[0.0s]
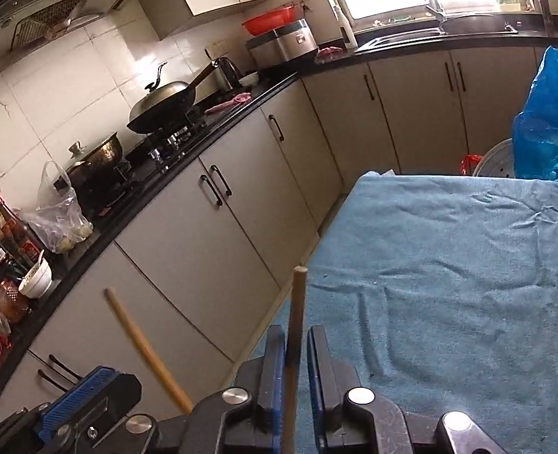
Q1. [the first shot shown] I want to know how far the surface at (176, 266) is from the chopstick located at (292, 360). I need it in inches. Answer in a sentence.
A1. That's roughly 35.3 inches.

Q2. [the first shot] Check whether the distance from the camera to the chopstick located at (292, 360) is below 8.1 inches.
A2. Yes.

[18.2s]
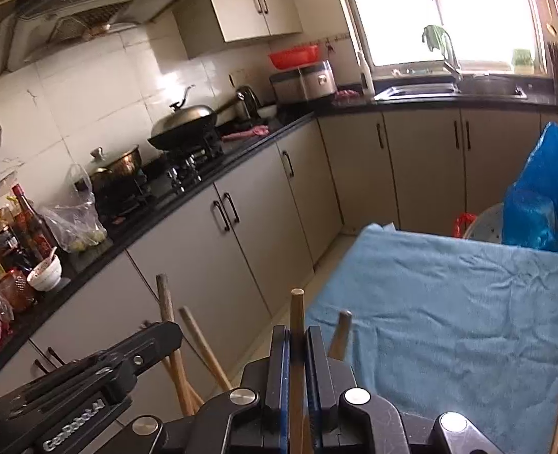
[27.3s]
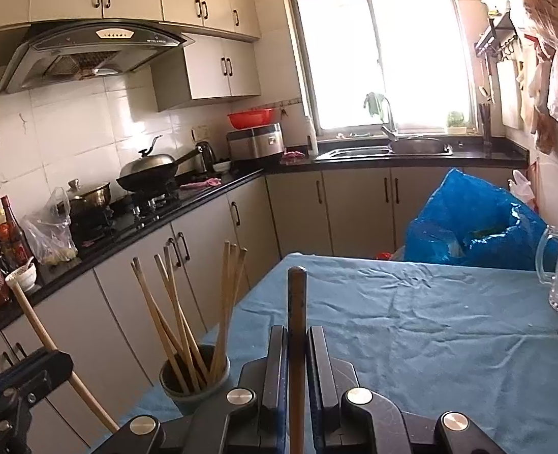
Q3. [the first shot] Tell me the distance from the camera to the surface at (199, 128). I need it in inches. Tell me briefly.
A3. Estimated at 46.4 inches.

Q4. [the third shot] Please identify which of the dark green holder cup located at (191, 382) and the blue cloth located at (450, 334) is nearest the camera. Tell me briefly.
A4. The dark green holder cup, it seems.

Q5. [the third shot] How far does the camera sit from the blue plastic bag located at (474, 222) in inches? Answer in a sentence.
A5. The depth is 30.4 inches.

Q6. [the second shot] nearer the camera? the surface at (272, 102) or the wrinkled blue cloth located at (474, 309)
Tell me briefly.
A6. Should be the wrinkled blue cloth located at (474, 309).

